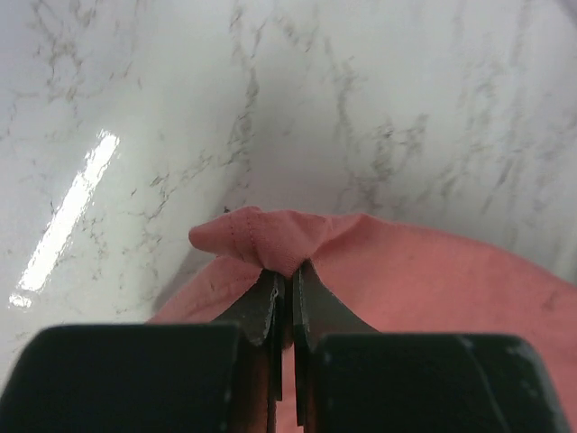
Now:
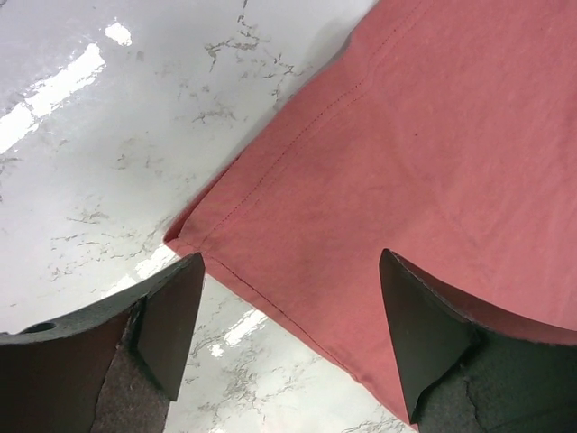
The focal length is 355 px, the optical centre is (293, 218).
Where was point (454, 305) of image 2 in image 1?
on the gripper
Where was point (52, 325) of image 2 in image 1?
on the gripper
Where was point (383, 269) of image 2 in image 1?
on the gripper
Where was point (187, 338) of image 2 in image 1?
on the gripper
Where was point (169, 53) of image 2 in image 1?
[24, 244]
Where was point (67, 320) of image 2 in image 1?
on the gripper
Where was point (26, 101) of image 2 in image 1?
out of view
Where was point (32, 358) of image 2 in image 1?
on the gripper
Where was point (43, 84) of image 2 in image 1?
out of view
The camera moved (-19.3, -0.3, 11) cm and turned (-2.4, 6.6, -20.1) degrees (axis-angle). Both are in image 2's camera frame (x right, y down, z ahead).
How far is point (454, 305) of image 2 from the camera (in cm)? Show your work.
Match in image 1: it moves with the camera, so can't triangulate
Depth ~ 8.9 cm
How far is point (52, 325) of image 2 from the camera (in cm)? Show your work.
Match in image 1: it moves with the camera, so can't triangulate
Depth ~ 7.7 cm
